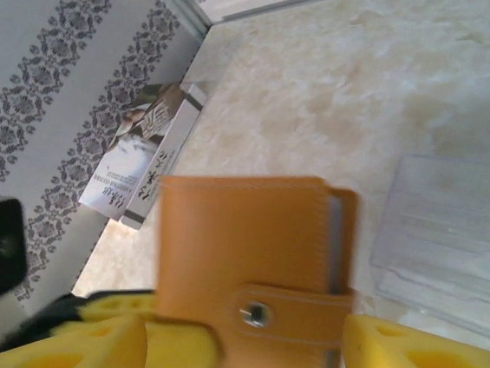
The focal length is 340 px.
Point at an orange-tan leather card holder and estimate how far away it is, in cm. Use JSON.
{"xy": [245, 241], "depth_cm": 12.8}
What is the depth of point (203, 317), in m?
0.137
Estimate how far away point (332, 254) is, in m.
0.126
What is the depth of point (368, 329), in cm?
7.9
